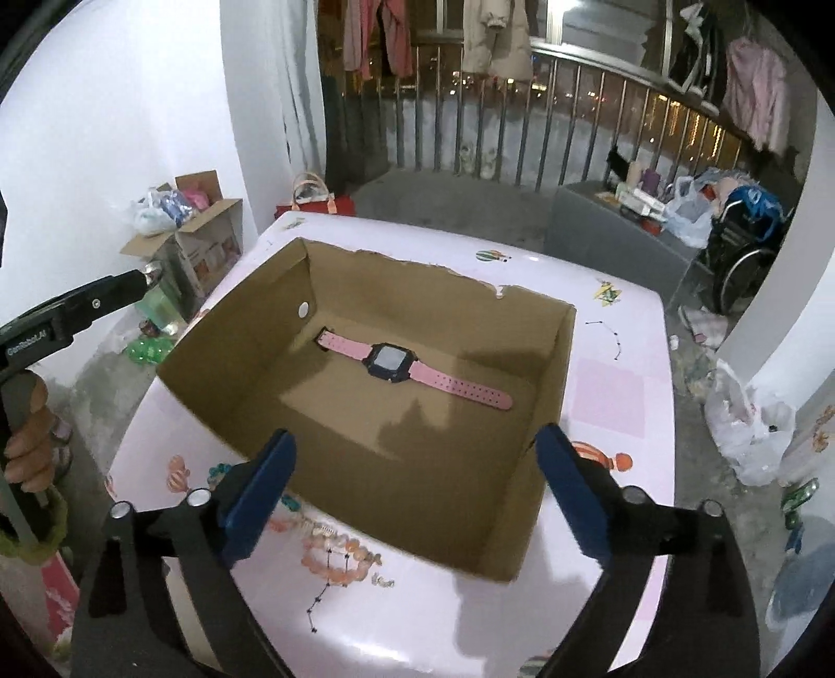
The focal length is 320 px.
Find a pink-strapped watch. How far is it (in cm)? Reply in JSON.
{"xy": [392, 363], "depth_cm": 34.1}
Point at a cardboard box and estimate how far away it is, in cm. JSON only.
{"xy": [436, 474], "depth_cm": 27.6}
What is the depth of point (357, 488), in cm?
26.7
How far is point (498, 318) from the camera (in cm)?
30.1
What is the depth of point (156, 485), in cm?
24.8
